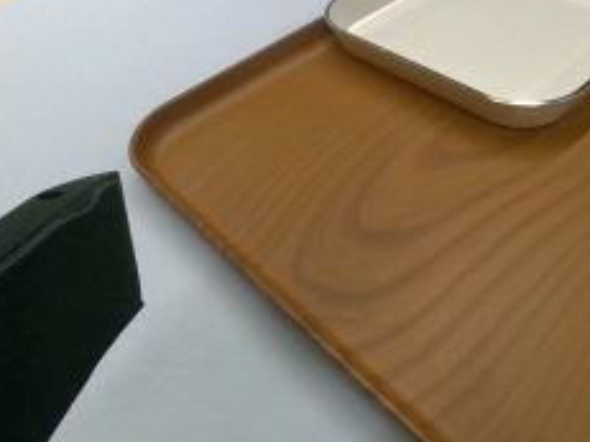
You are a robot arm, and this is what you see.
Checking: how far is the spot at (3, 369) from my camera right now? 69 mm
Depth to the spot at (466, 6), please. 313 mm
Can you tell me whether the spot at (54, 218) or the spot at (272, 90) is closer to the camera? the spot at (54, 218)
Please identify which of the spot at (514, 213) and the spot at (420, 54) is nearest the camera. the spot at (514, 213)
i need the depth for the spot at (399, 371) 175 mm
